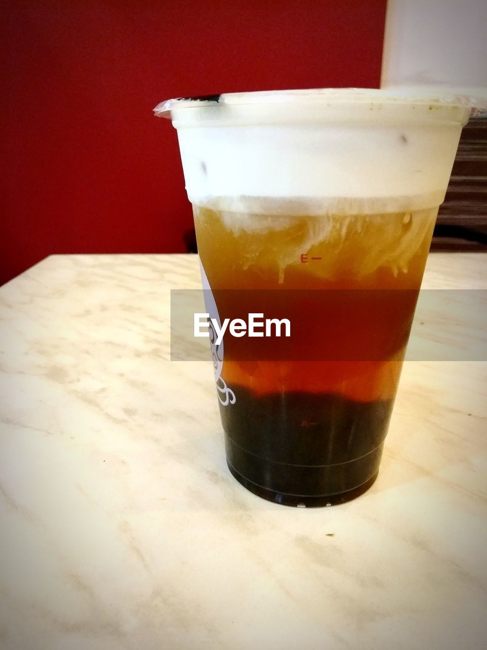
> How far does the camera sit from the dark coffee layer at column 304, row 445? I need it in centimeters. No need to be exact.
23 centimeters
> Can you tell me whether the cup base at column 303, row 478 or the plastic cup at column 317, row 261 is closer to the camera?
the plastic cup
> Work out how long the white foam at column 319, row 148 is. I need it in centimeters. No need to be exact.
9 centimeters
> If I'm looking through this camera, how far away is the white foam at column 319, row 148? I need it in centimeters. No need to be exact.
19 centimeters
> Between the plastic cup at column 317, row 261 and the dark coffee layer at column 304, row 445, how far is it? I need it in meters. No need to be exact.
0.07 meters
